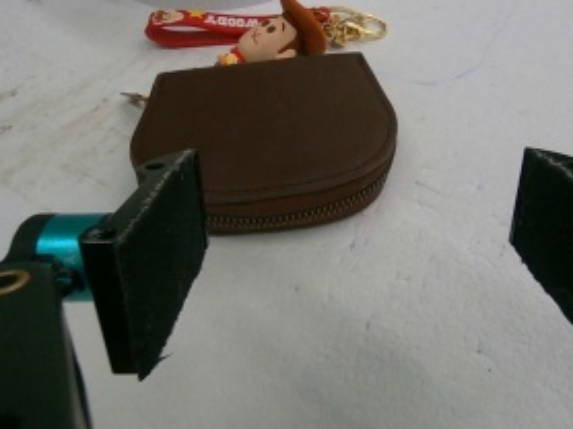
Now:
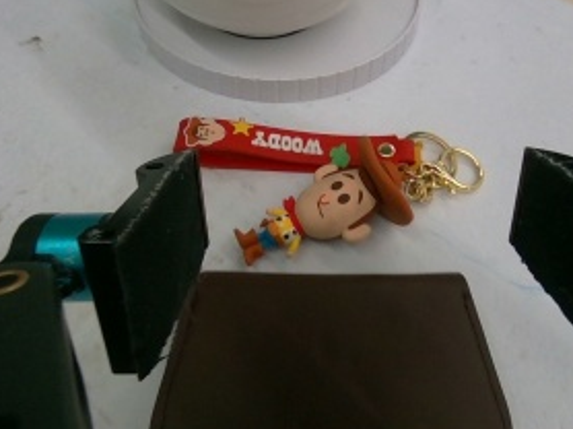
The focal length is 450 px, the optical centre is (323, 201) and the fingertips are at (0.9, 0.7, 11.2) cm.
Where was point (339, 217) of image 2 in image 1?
[269, 42]
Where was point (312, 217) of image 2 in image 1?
[249, 46]
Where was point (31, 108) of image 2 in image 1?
[36, 33]
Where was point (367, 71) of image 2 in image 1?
out of view
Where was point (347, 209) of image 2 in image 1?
[275, 36]
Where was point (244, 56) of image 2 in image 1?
out of view
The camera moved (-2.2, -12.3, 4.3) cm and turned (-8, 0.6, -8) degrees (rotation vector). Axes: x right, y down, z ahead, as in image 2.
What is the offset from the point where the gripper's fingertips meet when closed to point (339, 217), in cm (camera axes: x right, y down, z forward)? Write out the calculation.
Match in image 1: (269, 42)
Lens distortion: small
Corrected for the turn = (269, 42) rotated by (8, -0.6, 8) degrees = (289, -40)
Disparity in y = -40 - 217 = -257 px
Pixels from centre = -40 - 201 = -241 px
Depth = (focal length * move down - pixels from centre * move ahead) / disparity = (450 * (-12.3) - (-241) * 4.3) / (-257) = (-5535 - (-1036.3)) / (-257) = -4498.7 / (-257) = 17.5 cm
Right of the camera = (x - centre x) * depth / focal length = (339 - 323) * 17.5 / 450 = 0.6 cm
Down from the camera = (y - centre y) * depth / focal length = (217 - 201) * 17.5 / 450 = 0.6 cm
From the fingertips = (right, down, depth) - fingertips = (0.6, 0.6, 17.5) - (0.9, 0.7, 11.2) = (-0.3, -0.1, 6.3) cm
Is that point where the fingertips would close? no
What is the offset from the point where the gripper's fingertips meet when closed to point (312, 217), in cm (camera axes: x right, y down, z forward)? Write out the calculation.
Match in image 1: (249, 46)
Lens distortion: small
Corrected for the turn = (249, 46) rotated by (8, -0.6, 8) degrees = (268, -38)
Disparity in y = -38 - 217 = -255 px
Pixels from centre = -38 - 201 = -239 px
Depth = (focal length * move down - pixels from centre * move ahead) / disparity = (450 * (-12.3) - (-239) * 4.3) / (-255) = (-5535 - (-1027.7)) / (-255) = -4507.3 / (-255) = 17.7 cm
Right of the camera = (x - centre x) * depth / focal length = (312 - 323) * 17.7 / 450 = -0.4 cm
Down from the camera = (y - centre y) * depth / focal length = (217 - 201) * 17.7 / 450 = 0.6 cm
From the fingertips = (right, down, depth) - fingertips = (-0.4, 0.6, 17.7) - (0.9, 0.7, 11.2) = (-1.3, -0.1, 6.5) cm
Is that point where the fingertips would close? no
